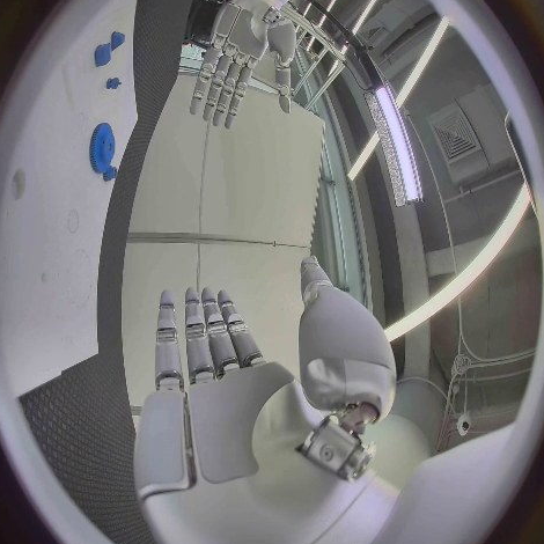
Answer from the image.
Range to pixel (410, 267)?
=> roughly 1417 millimetres
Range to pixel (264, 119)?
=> roughly 864 millimetres
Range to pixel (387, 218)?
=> roughly 1580 millimetres
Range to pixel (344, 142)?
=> roughly 1675 millimetres
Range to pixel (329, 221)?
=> roughly 2072 millimetres
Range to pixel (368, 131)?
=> roughly 1491 millimetres
